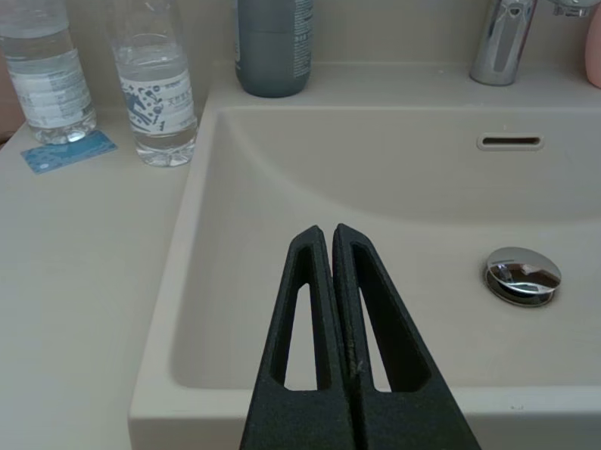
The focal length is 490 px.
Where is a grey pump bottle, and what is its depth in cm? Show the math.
Position in the image: (285, 51)
Edges: (236, 41), (310, 41)
Size in pixels = 310 − 236 = 74 px
Actual size ≈ 6.8 cm
Distance from the camera = focal length × actual size ÷ size in pixels = 490 × 6.8 ÷ 74 = 45.0 cm
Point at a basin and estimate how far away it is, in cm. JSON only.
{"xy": [400, 145], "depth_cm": 47.8}
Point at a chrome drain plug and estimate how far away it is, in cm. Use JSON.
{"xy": [521, 274], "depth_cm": 44.9}
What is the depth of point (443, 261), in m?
0.476
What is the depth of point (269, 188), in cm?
48.2
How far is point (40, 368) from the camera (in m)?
0.304
